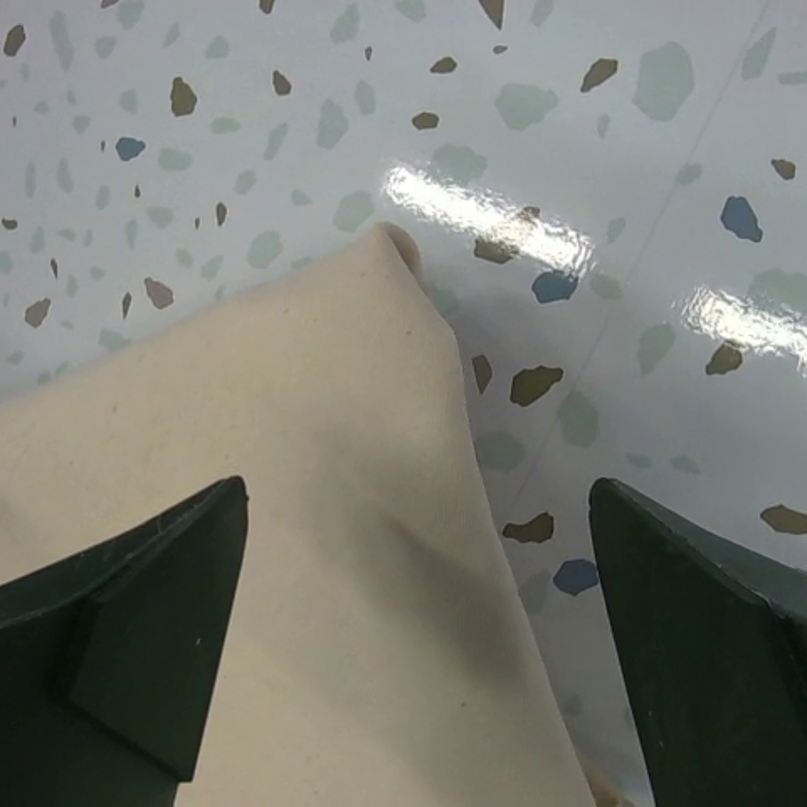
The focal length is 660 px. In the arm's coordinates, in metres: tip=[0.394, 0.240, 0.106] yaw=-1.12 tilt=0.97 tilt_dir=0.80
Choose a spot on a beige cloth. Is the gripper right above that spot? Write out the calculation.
Beige cloth: at (382, 673)
Where the gripper would land: (444, 487)
Gap right in the picture ≈ -0.020 m
Gap up in the picture ≈ -0.051 m
Picture right, in the arm's axes = (cos(yaw), sin(yaw)) = (cos(-1.12), sin(-1.12)) = (0.436, -0.900)
Picture up, in the arm's axes = (-sin(yaw), cos(yaw)) = (0.900, 0.436)
Move = gap right · picture right + gap up · picture up = -0.020 · (0.436, -0.900) + (-0.051) · (0.900, 0.436) = (-0.055, -0.004) m
Target = tip + move = (0.394, 0.240) + (-0.055, -0.004) = (0.339, 0.236) m
Length of the move = √((-0.055)² + (-0.004)²) = 0.055 m
Lined up (within 0.02 m)? 0.055 ≥ 0.02, so no
